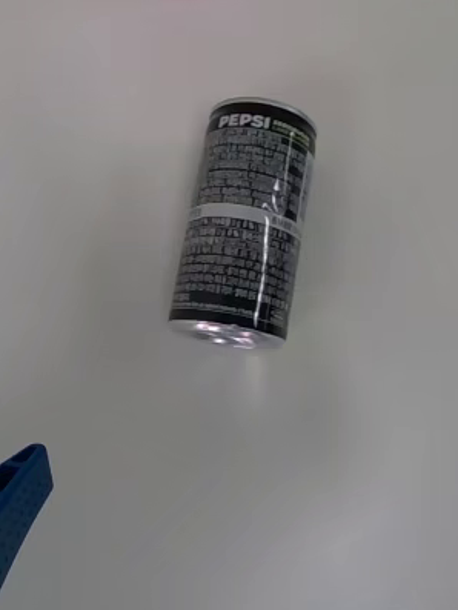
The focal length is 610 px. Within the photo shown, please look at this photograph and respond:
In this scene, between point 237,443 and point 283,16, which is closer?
point 237,443

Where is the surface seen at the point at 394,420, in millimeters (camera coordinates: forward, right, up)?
(271, 75, -52)

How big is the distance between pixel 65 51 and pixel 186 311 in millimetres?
175

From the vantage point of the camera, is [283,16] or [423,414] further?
[283,16]

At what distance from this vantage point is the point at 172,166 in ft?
1.011

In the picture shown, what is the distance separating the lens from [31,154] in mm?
317

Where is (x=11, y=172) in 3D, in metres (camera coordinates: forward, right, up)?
(0.315, -0.110, 0.068)

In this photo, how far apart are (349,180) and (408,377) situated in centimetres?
10.2

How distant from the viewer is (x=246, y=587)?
262 mm

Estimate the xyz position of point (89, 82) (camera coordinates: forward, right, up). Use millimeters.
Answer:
(324, -74, 119)

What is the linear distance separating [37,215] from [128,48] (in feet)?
0.342

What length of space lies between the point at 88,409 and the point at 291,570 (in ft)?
0.377

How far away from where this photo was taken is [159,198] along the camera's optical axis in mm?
304

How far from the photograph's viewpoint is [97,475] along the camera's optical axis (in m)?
0.277

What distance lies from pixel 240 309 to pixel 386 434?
9.1 cm

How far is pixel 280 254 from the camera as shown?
0.837 feet

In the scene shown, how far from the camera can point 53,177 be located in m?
0.312

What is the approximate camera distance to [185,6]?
33.0cm

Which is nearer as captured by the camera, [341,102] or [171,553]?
[171,553]

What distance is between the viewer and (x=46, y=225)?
306 millimetres

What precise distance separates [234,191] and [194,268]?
0.120ft
